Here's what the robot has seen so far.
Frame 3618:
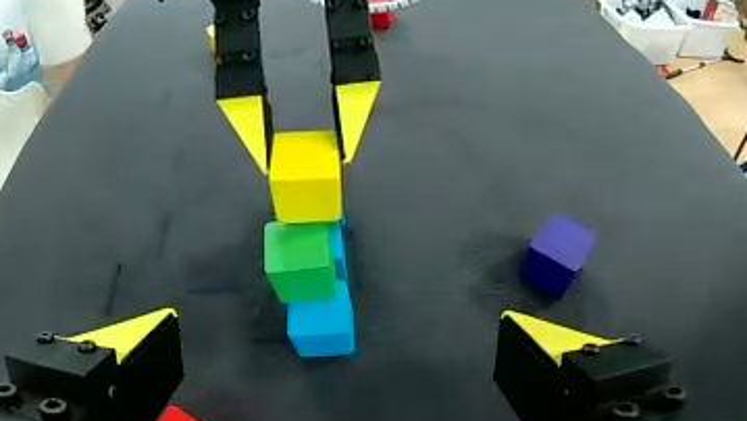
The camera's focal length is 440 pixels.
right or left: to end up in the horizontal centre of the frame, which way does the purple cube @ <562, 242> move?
Left.

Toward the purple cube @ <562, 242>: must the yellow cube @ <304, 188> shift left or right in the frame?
Right.

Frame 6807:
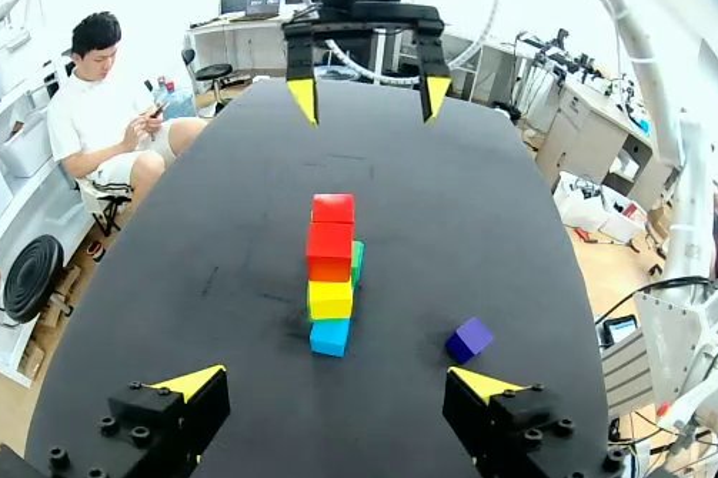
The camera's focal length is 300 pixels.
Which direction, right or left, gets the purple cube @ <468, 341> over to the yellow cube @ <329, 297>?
Left.

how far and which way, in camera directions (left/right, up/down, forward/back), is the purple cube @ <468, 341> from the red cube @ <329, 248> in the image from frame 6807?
Right by 12.8 cm, then down by 8.3 cm, then forward by 5.2 cm.

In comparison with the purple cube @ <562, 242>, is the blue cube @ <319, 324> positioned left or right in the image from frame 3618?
Left.

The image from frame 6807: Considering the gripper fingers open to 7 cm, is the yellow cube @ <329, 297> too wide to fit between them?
No.

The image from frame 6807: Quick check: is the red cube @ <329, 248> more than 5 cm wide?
No.

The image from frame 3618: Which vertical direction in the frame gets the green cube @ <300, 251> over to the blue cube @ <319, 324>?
Down.

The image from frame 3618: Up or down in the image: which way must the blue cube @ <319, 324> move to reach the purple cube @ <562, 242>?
Up.

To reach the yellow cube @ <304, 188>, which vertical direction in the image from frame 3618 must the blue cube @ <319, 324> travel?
Up.

